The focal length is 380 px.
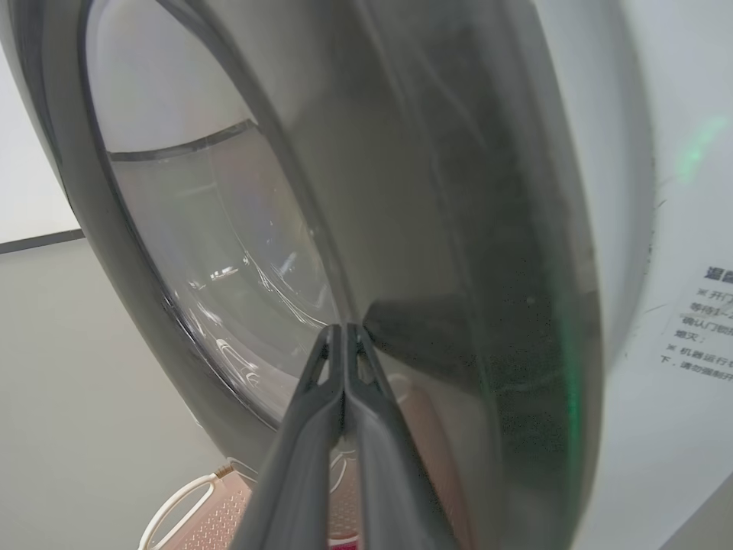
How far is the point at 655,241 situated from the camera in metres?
0.17

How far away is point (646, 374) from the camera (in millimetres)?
196

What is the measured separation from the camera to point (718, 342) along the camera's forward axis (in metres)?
0.17

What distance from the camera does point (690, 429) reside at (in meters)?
0.19

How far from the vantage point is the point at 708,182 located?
0.497ft

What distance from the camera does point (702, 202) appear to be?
0.15 m

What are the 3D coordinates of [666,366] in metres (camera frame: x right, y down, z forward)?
(0.144, 0.044, 0.189)

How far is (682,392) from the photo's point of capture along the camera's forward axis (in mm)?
188

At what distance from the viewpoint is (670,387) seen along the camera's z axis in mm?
191

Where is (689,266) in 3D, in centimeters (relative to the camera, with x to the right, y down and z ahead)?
(13.4, -0.3, 16.7)

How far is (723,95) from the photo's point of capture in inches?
5.47

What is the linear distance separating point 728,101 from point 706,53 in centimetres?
1.8

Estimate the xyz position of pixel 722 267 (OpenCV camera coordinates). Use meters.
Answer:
(0.142, -0.003, 0.160)
